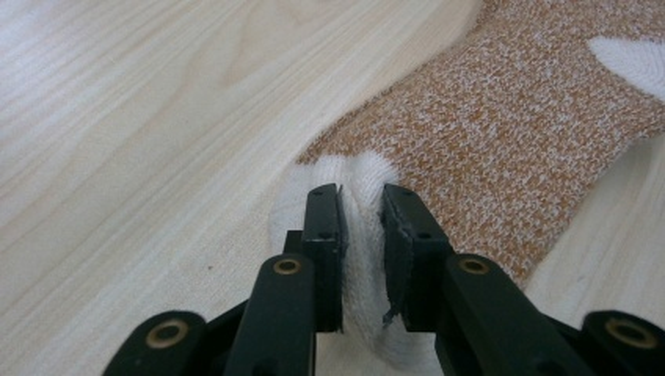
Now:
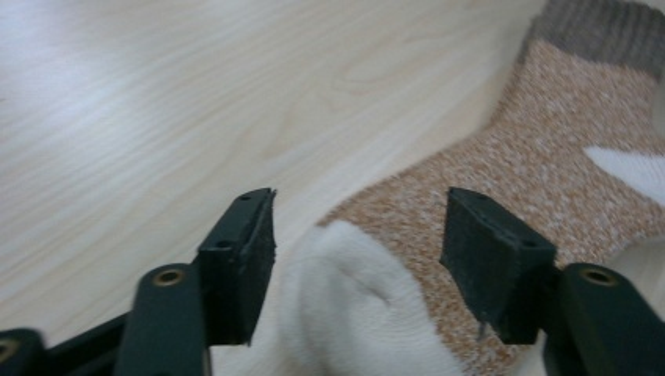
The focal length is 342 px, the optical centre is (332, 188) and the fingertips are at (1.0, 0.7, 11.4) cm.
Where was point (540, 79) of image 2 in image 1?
out of view
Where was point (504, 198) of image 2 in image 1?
[508, 94]
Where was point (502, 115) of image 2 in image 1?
[491, 14]
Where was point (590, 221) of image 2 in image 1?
[592, 123]
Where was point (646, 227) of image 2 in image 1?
[648, 126]
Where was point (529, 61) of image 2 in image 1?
out of view
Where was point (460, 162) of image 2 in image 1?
[452, 65]
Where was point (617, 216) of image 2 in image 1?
[619, 117]
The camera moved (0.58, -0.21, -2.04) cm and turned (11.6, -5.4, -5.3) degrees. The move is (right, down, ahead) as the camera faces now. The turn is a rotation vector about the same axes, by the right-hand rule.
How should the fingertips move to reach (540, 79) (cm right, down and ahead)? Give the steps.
Same point in image 1: out of view, so can't triangulate
Depth by eye: about 22.9 cm
Right of the camera: about 14.1 cm
Down from the camera: about -7.4 cm
From the fingertips = (right, down, depth) - fingertips = (14.1, -7.4, 22.9) - (1.0, 0.7, 11.4) = (13.1, -8.1, 11.5) cm
Between the fingers? no
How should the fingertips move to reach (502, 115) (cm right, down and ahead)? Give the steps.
Same point in image 1: (491, 14)
Lens distortion: small
Without the rotation = (491, 14) rotated by (-11.6, 5.4, 5.3) degrees = (531, 104)
Parallax in x = 531 - 502 = 29 px
Pixels from centre = 531 - 332 = 199 px
Depth = (focal length * move right - pixels from centre * move ahead) / parallax = (342 * 0.58 - 199 * (-2.04)) / 29 = (198.36 - (-405.96)) / 29 = 604.32 / 29 = 20.8 cm
Right of the camera = (x - centre x) * depth / focal length = (502 - 332) * 20.8 / 342 = 10.3 cm
Down from the camera = (y - centre y) * depth / focal length = (115 - 188) * 20.8 / 342 = -4.4 cm
From the fingertips = (right, down, depth) - fingertips = (10.3, -4.4, 20.8) - (1.0, 0.7, 11.4) = (9.3, -5.1, 9.4) cm
Between the fingers? no
